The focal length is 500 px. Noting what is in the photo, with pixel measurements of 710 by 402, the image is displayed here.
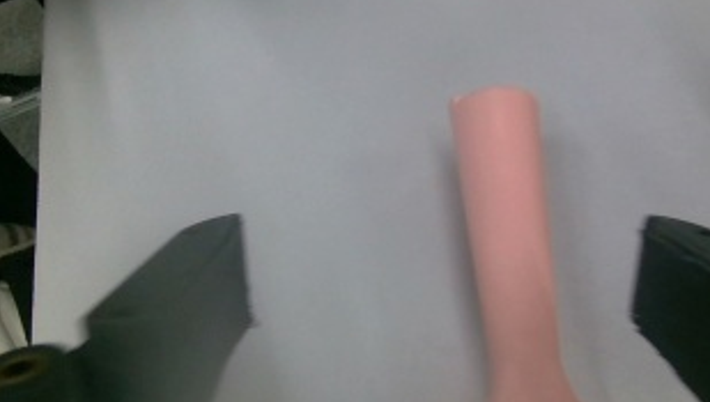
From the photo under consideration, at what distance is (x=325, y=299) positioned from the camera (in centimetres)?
17.8

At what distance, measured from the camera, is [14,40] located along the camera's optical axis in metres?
1.359

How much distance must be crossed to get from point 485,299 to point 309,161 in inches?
3.72

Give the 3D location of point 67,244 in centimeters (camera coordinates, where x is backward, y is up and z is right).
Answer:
(-21.2, -1.8, -11.7)

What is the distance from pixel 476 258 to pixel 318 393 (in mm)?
68

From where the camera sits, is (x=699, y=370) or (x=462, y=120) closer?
(x=699, y=370)

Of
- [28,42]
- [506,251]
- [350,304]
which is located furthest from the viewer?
[28,42]

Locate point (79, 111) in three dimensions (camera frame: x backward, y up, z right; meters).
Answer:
(-0.247, 0.042, -0.130)

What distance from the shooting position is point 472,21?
0.735 ft

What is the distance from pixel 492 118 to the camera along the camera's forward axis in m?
0.161

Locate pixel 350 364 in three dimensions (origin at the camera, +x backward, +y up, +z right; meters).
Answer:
(-0.166, -0.054, -0.001)

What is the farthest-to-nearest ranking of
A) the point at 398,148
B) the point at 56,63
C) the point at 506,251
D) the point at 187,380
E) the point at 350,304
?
the point at 56,63
the point at 398,148
the point at 350,304
the point at 506,251
the point at 187,380

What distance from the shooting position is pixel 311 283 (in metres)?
0.182

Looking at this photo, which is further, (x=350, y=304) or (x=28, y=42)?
(x=28, y=42)

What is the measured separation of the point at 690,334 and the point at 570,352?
7.9cm

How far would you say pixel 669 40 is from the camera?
0.646 ft

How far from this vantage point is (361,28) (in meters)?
0.236

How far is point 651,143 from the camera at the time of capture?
178 millimetres

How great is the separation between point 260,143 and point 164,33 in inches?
3.74

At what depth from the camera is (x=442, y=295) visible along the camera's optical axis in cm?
17.0

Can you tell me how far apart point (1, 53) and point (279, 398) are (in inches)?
60.25

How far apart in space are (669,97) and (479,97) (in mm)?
84

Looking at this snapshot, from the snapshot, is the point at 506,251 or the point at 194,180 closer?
the point at 506,251
